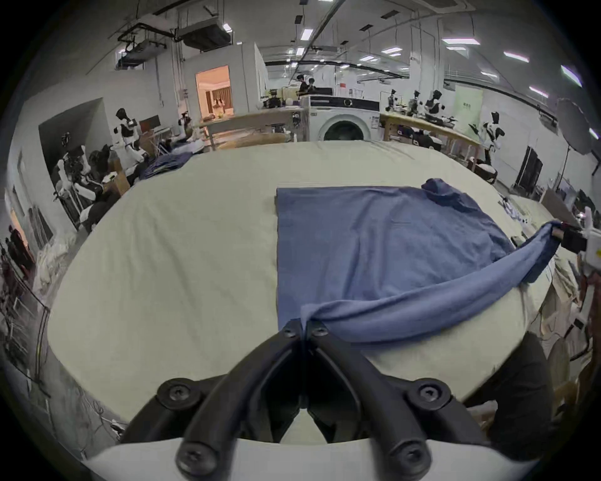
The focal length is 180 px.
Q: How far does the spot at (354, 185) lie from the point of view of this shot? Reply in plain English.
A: Somewhere near 46.6 centimetres.
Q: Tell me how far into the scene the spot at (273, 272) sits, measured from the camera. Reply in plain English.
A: It's 26.6 centimetres away.
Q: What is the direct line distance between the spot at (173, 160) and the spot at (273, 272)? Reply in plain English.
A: Roughly 88.5 centimetres in a straight line.
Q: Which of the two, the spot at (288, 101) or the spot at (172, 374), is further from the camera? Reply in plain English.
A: Farther: the spot at (288, 101)
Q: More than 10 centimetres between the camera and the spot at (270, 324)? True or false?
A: true
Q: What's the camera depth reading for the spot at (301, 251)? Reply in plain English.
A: About 28.8 centimetres.
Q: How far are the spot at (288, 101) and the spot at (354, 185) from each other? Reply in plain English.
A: Straight line: 250.4 centimetres.
